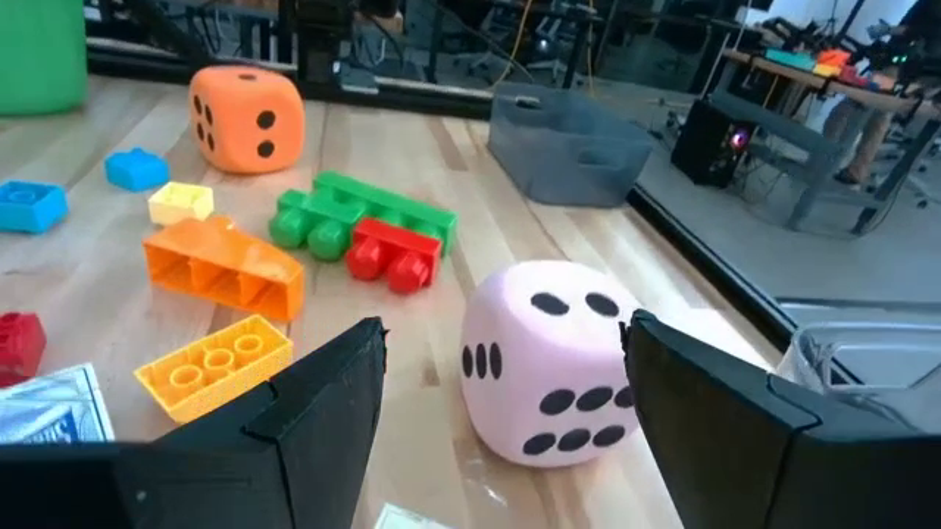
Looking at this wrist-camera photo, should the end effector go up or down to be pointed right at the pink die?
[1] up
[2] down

[2]

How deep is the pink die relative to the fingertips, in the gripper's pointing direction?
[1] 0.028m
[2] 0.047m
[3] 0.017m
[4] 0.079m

[4]

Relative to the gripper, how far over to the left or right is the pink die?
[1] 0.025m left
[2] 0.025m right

[2]

